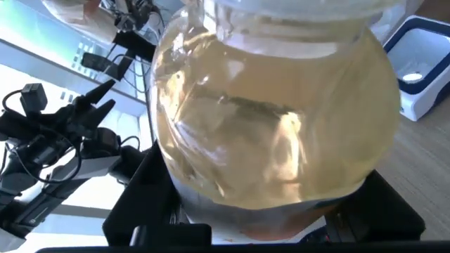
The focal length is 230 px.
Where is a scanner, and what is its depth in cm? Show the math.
Pixel: (418, 67)
Endpoints: (416, 15), (416, 120)
Span in pixels = 120 - 15 = 105 px
True span: about 14.9 cm
Distance from the camera = focal length * true span / span in pixels = 230 * 14.9 / 105 = 32.6 cm
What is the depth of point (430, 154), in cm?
31.3
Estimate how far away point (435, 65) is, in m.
0.295
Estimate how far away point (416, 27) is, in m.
0.323
